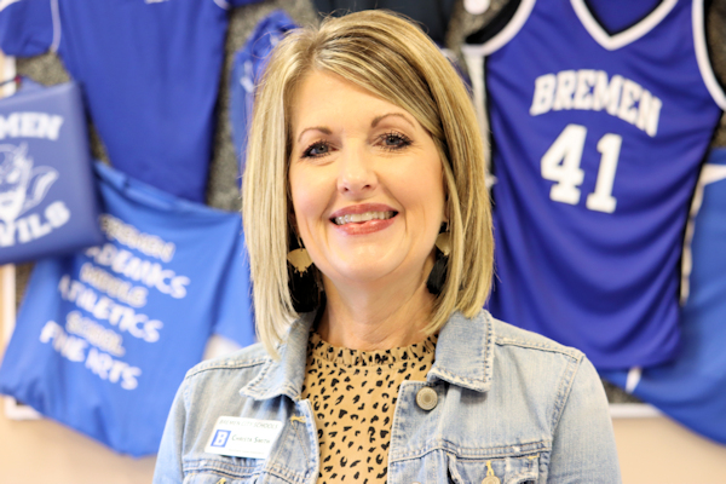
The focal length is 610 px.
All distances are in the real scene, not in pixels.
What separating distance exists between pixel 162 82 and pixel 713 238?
6.88 ft

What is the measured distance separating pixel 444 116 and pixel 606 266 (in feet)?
4.40

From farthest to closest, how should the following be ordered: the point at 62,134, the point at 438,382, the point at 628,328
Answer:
the point at 62,134, the point at 628,328, the point at 438,382

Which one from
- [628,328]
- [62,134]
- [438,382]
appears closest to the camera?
[438,382]

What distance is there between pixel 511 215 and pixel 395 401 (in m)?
1.30

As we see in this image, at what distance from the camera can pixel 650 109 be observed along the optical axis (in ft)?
6.98

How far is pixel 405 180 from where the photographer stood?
991 mm

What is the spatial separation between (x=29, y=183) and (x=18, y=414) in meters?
0.96

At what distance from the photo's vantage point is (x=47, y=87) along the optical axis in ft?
8.21

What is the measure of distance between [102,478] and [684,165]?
2.53 meters

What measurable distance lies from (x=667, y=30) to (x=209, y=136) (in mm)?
1701

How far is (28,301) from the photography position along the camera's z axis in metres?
2.57

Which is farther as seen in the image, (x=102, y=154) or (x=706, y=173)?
(x=102, y=154)

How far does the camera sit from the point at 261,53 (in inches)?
92.4

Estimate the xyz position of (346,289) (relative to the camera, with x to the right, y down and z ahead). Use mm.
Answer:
(-28, 83, 1071)

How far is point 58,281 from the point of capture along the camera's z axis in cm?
256

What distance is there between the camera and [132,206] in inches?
98.0

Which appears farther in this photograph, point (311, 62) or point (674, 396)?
point (674, 396)

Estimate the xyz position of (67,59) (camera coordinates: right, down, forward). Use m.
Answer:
(-1.22, -0.75, 2.53)

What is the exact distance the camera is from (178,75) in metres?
2.40

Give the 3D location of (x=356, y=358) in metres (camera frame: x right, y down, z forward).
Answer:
(-0.01, 0.21, 1.09)

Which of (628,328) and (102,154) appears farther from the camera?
(102,154)

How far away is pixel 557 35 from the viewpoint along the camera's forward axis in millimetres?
2156
